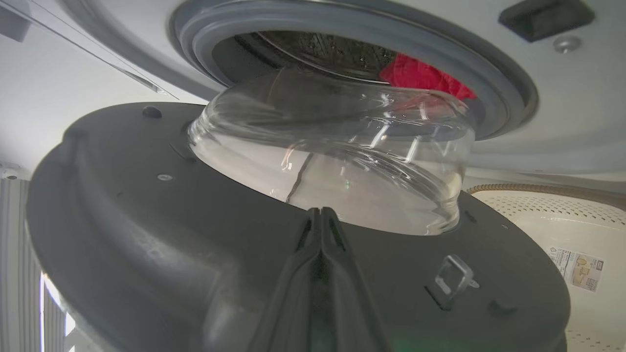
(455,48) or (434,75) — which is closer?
(455,48)

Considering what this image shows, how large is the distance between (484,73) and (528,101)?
5.4cm

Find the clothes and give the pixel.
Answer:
(421, 77)

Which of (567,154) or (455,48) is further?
(567,154)

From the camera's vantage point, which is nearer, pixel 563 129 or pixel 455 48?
pixel 455 48

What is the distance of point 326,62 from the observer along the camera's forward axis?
401mm

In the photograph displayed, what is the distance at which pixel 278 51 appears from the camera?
13.92 inches

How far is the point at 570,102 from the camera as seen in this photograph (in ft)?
0.453

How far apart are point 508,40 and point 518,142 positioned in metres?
0.224

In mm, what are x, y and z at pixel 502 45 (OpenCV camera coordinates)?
(82, -56, 100)

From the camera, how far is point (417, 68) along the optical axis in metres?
0.322

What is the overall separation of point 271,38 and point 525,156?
37.9cm

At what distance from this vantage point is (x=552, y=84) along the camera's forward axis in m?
0.122

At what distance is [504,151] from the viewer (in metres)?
0.311

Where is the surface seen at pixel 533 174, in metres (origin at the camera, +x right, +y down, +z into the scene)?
(0.346, 0.001, 0.362)

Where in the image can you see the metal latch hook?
(452, 280)

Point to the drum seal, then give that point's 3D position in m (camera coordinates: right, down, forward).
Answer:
(489, 73), at (0.095, -0.053, 0.125)

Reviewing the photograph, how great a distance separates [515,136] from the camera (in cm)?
24.4

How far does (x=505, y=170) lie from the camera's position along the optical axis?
1.275 feet
